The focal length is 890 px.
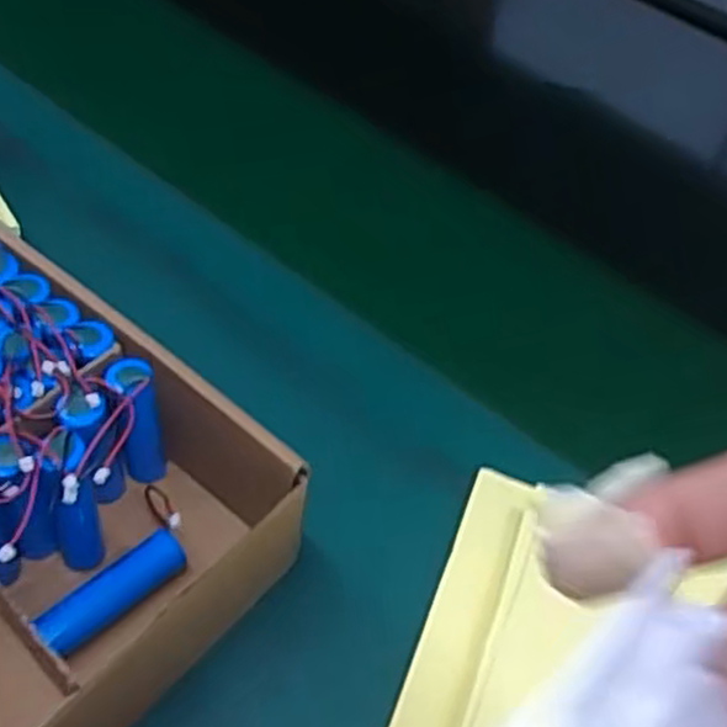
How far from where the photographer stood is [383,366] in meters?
0.43

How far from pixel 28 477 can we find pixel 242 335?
16.1cm

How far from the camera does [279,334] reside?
17.40 inches

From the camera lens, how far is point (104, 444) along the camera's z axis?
0.32 m

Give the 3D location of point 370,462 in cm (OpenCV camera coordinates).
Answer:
(0.2, 4.6, 40.1)

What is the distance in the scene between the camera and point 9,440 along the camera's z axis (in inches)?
12.44

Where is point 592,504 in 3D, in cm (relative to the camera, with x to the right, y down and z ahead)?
(4.0, 2.6, 15.9)

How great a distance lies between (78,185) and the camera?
0.50m

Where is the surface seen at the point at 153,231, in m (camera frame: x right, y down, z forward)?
(-0.116, -0.070, 0.485)

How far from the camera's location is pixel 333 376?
42.7 cm

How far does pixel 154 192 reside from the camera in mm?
503

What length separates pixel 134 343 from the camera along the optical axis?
0.34m

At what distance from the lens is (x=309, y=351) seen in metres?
0.44
